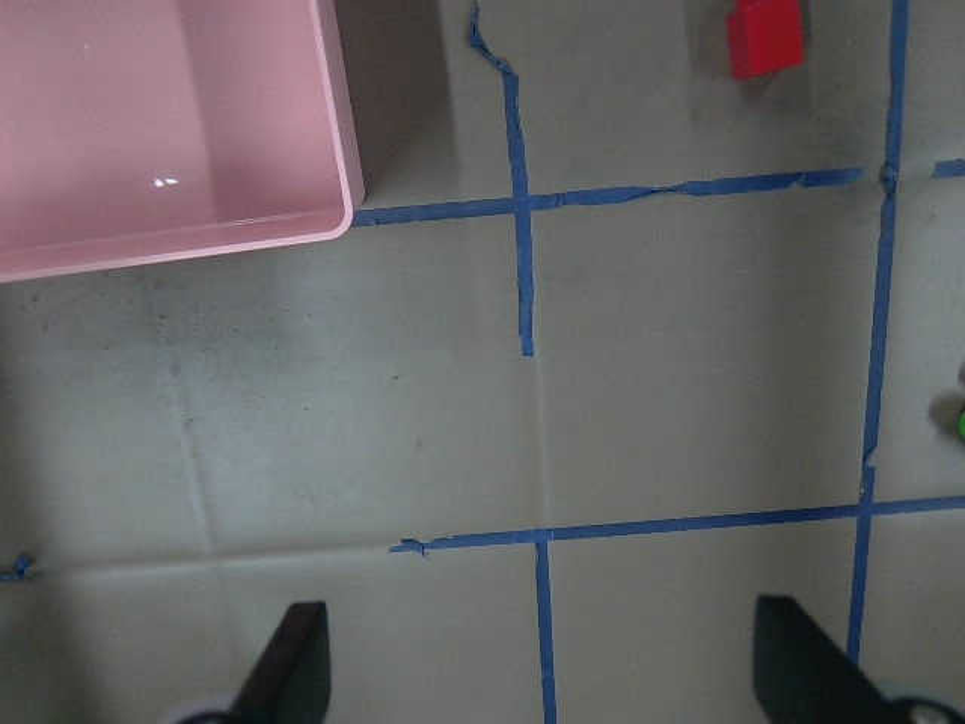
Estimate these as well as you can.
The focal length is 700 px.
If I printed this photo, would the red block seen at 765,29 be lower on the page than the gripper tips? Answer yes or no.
no
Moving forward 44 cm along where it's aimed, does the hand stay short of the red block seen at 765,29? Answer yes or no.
no
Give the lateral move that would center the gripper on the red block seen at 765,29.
right 146 mm
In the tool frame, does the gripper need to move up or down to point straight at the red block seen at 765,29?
up
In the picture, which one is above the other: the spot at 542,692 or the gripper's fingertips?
the gripper's fingertips
